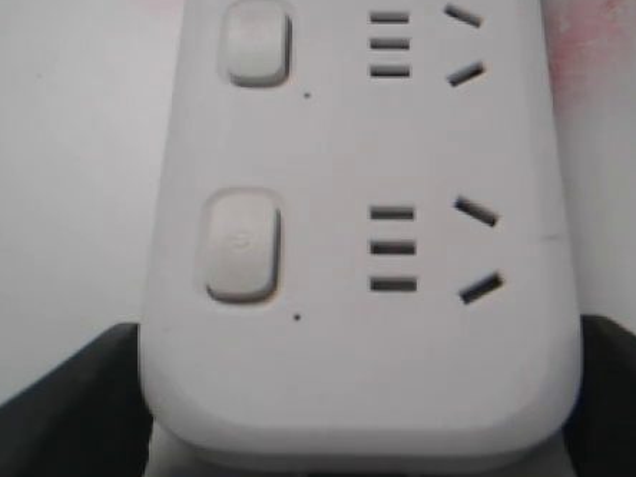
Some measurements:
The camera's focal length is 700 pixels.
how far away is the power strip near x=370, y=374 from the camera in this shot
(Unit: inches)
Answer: Roughly 3.9 in from the viewpoint.
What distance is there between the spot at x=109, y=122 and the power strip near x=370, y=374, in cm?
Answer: My estimate is 9.4 cm.
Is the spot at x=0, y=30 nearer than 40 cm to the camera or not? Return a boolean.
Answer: True
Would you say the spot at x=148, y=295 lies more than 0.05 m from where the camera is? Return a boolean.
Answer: True
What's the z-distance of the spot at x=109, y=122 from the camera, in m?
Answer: The depth is 0.162 m.
